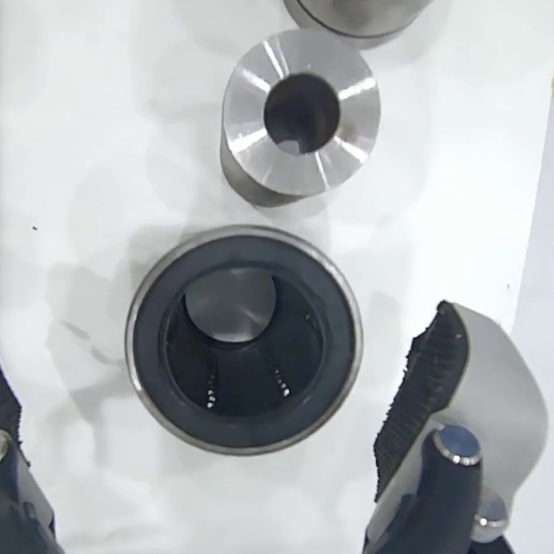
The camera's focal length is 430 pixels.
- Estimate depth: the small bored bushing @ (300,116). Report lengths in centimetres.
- Depth: 10.9 cm.
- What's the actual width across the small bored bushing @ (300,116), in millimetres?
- That'd be about 38 mm.
